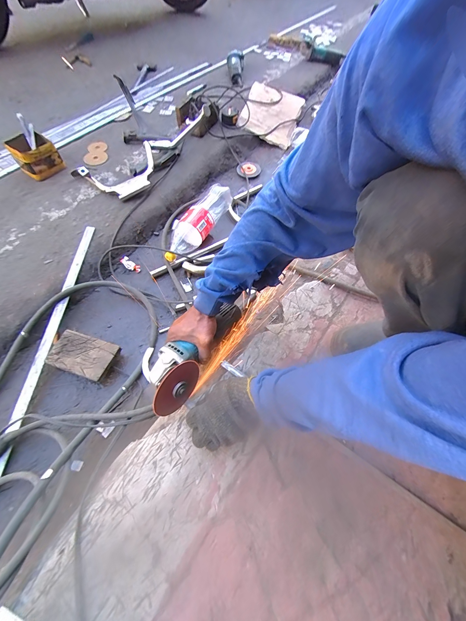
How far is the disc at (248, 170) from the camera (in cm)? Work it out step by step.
Endpoints: (236, 170), (261, 170)
Actual span ~ 10.2 cm
Apparent span = 261 - 236 = 25 px
Focal length ~ 260 px
Distance = focal length * actual span / apparent span = 260 * 10.2 / 25 = 106.1 cm
